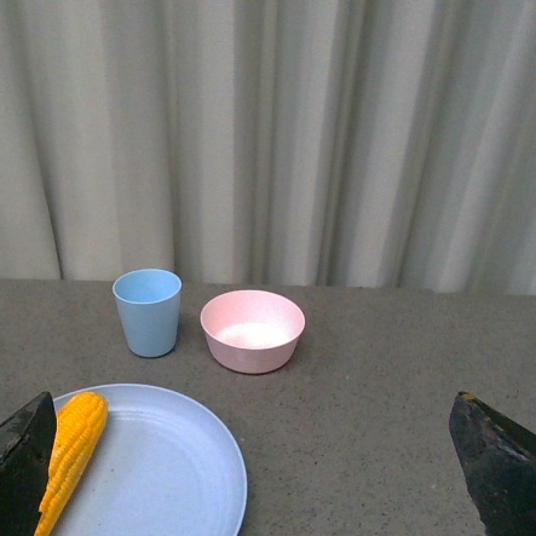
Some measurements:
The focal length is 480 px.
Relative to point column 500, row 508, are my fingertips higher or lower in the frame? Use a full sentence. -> The fingertips are higher in the frame.
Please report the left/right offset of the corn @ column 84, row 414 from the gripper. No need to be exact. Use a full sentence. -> The side-to-side move that centers the gripper on the corn @ column 84, row 414 is 116 millimeters to the left.
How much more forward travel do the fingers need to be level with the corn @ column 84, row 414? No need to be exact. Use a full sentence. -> Ignoring sideways offset, the corn @ column 84, row 414 is ahead of the fingertips along the gripper's pointing direction by 243 millimeters.
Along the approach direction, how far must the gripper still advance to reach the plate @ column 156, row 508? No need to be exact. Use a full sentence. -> Counting only the direction the gripper points, the plate @ column 156, row 508 is ahead of the jaw tips by 175 millimeters.
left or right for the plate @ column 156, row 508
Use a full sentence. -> Measured against the claw, the plate @ column 156, row 508 lies left.
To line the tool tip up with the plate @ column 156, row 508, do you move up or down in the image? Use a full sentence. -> For pointing at the plate @ column 156, row 508, the required shift in the wrist image is down.
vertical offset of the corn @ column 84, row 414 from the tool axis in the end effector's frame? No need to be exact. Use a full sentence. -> In the gripper's frame, the corn @ column 84, row 414's up/down displacement from the approach line is 236 millimeters down.
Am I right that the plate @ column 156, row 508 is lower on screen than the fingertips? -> Yes.
